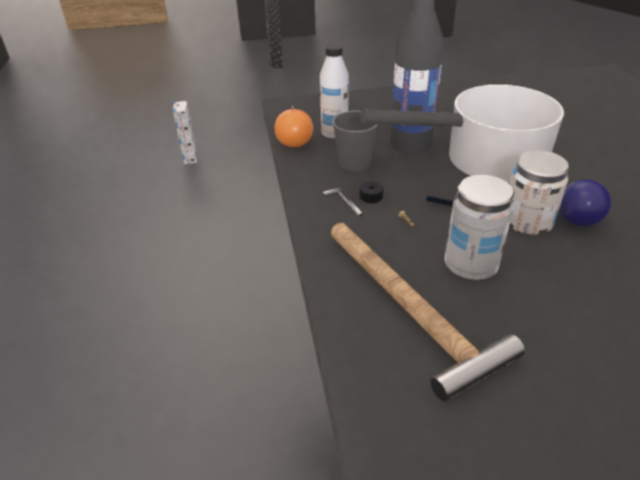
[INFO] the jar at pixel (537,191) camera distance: 720 millimetres.
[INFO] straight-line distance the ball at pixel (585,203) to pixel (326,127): 465 millimetres.
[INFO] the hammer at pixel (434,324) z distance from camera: 614 millimetres.
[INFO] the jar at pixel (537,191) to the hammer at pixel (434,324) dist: 251 millimetres.
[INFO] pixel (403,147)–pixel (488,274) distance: 341 millimetres.
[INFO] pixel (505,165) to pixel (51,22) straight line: 3805 millimetres.
